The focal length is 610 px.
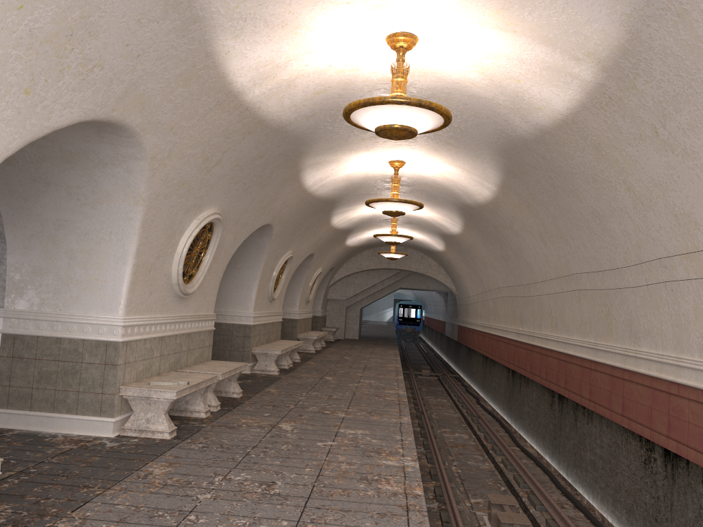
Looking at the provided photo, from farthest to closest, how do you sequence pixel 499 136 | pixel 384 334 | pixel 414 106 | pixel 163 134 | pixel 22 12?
pixel 384 334, pixel 499 136, pixel 163 134, pixel 414 106, pixel 22 12

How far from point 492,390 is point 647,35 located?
13.7m

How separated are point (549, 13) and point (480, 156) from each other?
4.20 meters

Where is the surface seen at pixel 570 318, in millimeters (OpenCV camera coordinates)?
(3402, 860, 9473)

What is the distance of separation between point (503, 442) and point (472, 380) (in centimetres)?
980

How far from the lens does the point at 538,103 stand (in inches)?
242

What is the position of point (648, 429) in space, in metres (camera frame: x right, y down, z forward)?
(3.17, 1.77, 6.51)

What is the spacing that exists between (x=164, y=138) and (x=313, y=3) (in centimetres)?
186

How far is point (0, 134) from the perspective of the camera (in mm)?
3797

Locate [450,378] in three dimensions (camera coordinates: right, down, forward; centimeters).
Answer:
(343, 397, 2103)

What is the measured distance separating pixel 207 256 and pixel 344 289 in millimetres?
17360

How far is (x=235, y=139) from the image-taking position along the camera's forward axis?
6860 mm

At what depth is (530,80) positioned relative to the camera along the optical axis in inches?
228

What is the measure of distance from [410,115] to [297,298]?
526 inches

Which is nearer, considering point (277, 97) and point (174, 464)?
point (174, 464)

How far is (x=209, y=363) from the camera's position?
9.04m

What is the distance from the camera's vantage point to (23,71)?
3665 millimetres

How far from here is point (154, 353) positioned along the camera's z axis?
7223 mm

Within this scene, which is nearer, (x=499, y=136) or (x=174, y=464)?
(x=174, y=464)

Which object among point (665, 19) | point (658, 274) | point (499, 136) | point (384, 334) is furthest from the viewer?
point (384, 334)

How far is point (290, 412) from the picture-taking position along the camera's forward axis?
8.25m

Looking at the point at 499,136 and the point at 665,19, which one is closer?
the point at 665,19

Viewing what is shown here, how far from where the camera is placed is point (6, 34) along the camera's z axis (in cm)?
338
